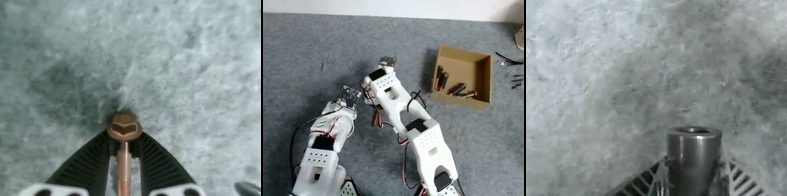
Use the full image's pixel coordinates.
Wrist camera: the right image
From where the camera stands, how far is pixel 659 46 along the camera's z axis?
227mm

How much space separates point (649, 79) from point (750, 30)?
65mm

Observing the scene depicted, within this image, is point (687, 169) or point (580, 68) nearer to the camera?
point (687, 169)

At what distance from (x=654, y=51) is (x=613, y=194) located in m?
0.13

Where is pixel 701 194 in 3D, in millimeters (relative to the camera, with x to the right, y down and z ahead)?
(16, 34, 124)

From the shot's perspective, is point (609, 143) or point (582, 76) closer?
point (609, 143)

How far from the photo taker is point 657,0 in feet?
0.81

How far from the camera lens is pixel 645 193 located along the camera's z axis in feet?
0.40

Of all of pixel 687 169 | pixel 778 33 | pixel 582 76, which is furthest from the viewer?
pixel 582 76

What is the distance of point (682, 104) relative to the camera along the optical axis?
201 millimetres

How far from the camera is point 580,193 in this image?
0.656 ft

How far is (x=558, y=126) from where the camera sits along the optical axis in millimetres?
227

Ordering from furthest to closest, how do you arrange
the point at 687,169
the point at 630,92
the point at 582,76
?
the point at 582,76
the point at 630,92
the point at 687,169

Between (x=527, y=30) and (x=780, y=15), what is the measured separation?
0.18m

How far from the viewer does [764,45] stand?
0.20 metres

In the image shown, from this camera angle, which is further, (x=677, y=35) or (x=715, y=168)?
(x=677, y=35)

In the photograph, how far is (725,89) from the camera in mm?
195

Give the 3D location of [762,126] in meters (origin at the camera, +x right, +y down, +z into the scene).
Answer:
(0.053, 0.014, 0.178)

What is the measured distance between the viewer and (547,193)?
0.683ft

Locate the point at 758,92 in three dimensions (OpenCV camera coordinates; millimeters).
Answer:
(53, -3, 187)

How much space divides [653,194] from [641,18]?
15.2 cm

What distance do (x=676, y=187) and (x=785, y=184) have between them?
63 millimetres

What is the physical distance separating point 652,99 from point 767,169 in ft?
0.26
